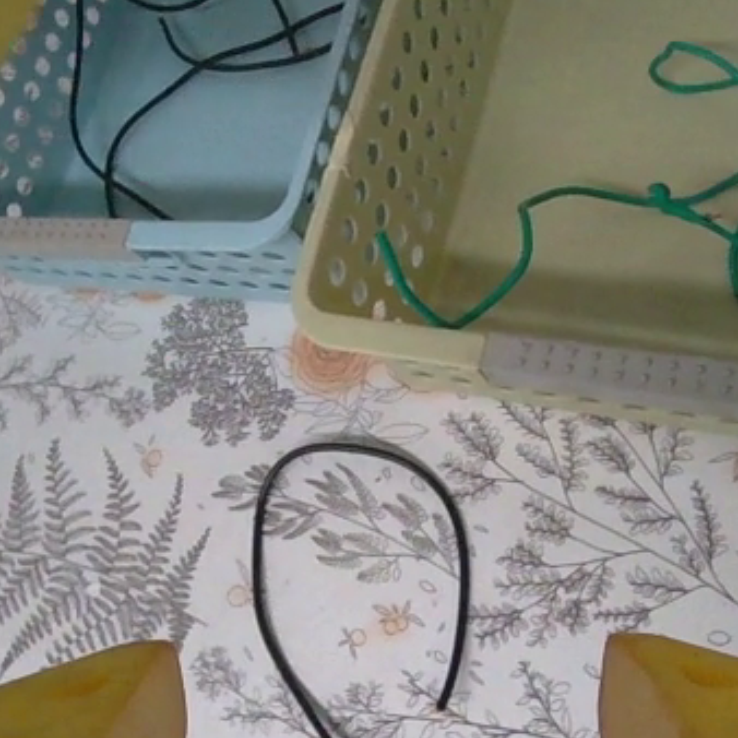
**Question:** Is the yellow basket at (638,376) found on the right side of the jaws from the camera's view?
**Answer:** yes

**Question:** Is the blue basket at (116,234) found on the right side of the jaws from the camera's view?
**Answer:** no

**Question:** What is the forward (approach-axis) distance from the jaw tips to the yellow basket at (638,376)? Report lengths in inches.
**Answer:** 4.6

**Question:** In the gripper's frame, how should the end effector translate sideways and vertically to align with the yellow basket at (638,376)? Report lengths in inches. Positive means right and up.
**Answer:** (2.5, -0.9)

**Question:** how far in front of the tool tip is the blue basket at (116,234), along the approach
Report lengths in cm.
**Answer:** 21.7

